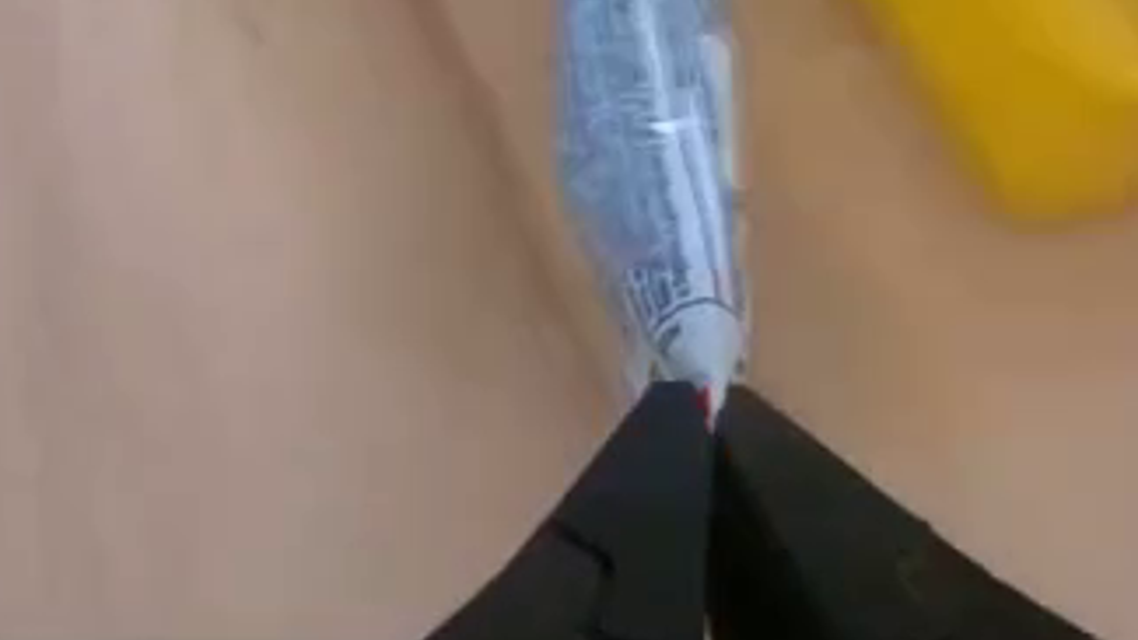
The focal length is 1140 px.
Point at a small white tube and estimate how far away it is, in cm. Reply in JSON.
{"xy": [646, 124], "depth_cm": 12.5}
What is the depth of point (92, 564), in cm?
15.4
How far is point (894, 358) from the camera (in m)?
0.17
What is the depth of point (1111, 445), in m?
0.16
